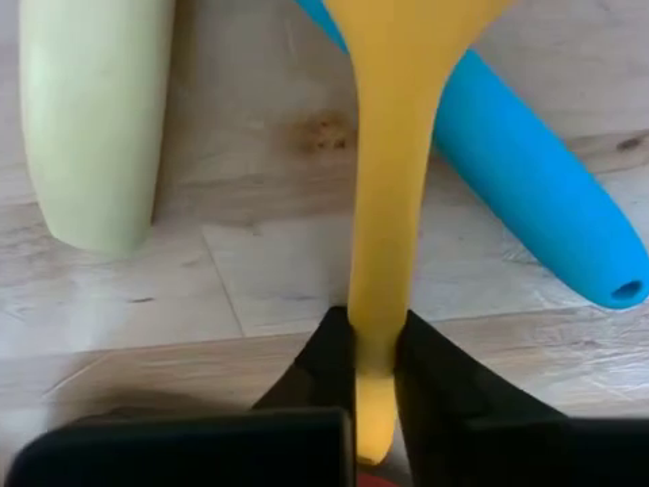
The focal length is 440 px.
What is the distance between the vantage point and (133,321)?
109mm

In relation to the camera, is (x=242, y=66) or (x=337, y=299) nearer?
(x=242, y=66)

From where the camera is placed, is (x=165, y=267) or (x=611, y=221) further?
(x=165, y=267)

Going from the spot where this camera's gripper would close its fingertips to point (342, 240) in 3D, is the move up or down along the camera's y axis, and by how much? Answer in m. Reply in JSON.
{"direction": "up", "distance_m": 0.021}

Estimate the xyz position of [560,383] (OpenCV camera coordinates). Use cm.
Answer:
(7.0, 4.1, 12.7)

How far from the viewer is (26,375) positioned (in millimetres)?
124

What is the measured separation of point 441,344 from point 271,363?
0.06 m

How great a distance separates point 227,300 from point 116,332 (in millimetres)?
32

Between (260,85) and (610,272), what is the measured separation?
70mm

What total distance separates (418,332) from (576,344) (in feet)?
0.18

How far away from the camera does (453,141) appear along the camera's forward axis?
69 mm

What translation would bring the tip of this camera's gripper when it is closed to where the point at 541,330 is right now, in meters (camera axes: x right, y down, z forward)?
(0.044, 0.002, 0.002)

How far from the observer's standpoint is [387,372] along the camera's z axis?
0.313ft

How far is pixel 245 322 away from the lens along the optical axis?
0.11 metres

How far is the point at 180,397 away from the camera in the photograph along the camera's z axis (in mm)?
132

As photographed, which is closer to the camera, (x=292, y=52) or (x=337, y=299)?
(x=292, y=52)

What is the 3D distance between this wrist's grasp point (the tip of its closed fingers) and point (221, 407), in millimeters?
59

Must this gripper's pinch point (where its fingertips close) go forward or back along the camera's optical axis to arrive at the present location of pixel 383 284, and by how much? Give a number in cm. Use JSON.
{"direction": "back", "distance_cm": 2.5}

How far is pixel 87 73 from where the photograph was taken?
0.06 metres

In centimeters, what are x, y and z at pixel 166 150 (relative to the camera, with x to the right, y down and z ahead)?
(-2.8, -1.7, 7.9)

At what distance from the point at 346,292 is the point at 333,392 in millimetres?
40

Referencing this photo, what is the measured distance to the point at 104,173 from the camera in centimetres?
7.2

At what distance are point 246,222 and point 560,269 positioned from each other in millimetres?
61

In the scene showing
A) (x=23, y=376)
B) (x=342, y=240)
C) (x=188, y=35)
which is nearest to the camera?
(x=188, y=35)

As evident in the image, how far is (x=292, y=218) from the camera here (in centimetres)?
8.9

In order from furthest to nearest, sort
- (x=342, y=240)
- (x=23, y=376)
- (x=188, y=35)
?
(x=23, y=376) > (x=342, y=240) > (x=188, y=35)

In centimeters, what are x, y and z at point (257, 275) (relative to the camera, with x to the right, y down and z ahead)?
(-1.5, 0.7, 9.9)
